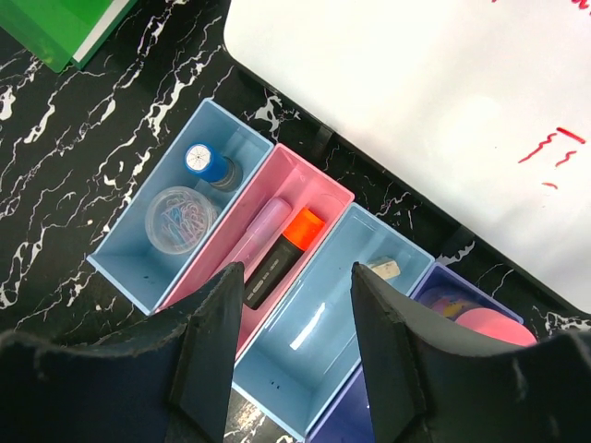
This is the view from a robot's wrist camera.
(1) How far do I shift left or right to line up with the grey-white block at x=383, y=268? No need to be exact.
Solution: 7 cm to the right
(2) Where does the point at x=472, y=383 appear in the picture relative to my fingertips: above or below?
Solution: Below
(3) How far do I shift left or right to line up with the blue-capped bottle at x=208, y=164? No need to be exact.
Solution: 7 cm to the left
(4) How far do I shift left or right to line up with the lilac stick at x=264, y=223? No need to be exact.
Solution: 3 cm to the left
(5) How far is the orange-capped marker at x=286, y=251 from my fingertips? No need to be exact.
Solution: 18 cm
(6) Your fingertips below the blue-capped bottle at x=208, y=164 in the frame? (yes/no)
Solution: Yes
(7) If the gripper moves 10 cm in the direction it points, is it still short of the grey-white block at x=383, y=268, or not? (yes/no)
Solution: No
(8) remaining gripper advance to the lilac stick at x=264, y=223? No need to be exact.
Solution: 13 cm
